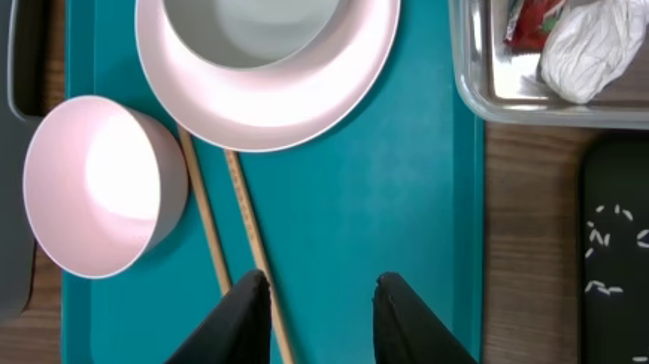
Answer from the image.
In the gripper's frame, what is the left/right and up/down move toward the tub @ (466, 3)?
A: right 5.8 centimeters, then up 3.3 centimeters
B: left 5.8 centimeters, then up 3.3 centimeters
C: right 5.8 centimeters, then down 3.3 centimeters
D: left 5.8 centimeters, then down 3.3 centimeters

A

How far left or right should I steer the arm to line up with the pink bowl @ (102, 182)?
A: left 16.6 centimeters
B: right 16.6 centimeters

A

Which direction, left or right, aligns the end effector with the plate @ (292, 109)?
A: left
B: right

A

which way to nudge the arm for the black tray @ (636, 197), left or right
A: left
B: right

B

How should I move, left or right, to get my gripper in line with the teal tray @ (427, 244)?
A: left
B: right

B

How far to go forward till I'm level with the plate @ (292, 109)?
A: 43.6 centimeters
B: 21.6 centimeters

B

